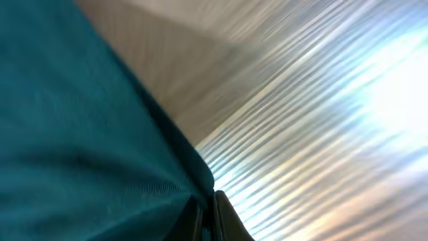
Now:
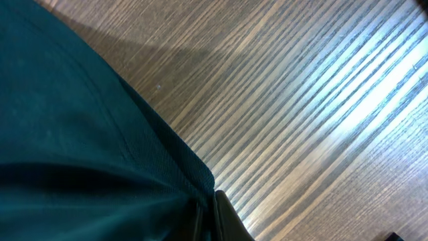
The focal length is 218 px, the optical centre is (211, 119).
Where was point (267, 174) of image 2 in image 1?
[348, 178]
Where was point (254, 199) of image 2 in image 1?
[326, 204]
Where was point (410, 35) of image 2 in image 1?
out of view
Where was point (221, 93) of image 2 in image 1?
[314, 74]
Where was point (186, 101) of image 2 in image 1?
[269, 79]
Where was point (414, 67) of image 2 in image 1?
out of view
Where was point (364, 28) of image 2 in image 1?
out of view
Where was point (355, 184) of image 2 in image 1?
out of view
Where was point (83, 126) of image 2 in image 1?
[145, 96]
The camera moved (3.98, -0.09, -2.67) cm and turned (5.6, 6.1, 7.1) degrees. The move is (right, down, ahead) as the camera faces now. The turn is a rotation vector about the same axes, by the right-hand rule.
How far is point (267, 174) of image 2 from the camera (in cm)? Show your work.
Match in image 1: (348, 178)
Lens distortion: small
Without the rotation = (348, 178) rotated by (-5.6, -6.1, -7.1) degrees = (328, 182)
Shift in x = 328 − 267 = 61 px
Pixels from centre = 328 − 211 = 117 px
Depth = (focal length × move right − pixels from centre × move ahead) ÷ shift = (218 × 3.98 − 117 × (-2.67)) ÷ 61 = (867.64 − (-312.39)) ÷ 61 = 1180.03 ÷ 61 = 19.3 cm
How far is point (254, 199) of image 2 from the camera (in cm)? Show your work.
Match in image 1: (326, 204)
Lens distortion: small
Without the rotation = (326, 204) rotated by (-5.6, -6.1, -7.1) degrees = (312, 211)
Shift in x = 312 − 254 = 58 px
Pixels from centre = 312 − 211 = 101 px
Depth = (focal length × move right − pixels from centre × move ahead) ÷ shift = (218 × 3.98 − 101 × (-2.67)) ÷ 58 = (867.64 − (-269.67)) ÷ 58 = 1137.31 ÷ 58 = 19.6 cm
